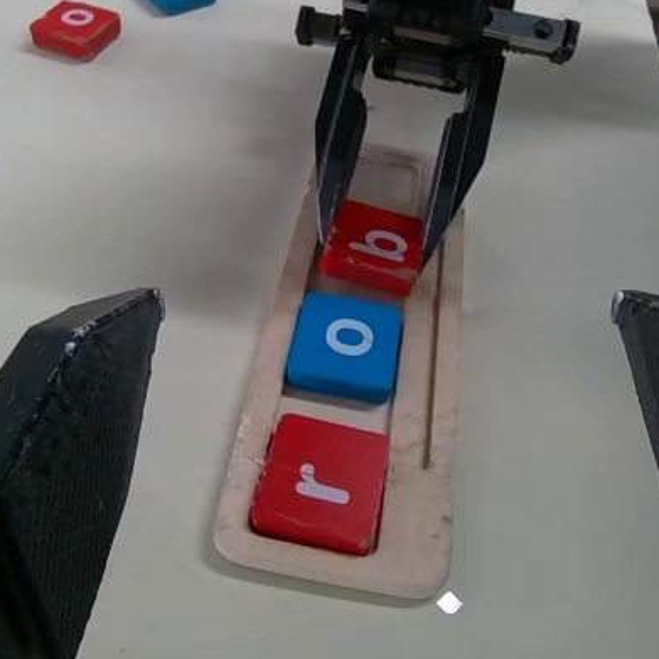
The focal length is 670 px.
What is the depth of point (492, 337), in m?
0.215
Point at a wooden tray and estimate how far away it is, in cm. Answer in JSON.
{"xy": [405, 565], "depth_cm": 16.4}
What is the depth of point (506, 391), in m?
0.201
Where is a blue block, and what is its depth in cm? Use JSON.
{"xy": [346, 342], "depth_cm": 19.8}
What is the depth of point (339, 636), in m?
0.154
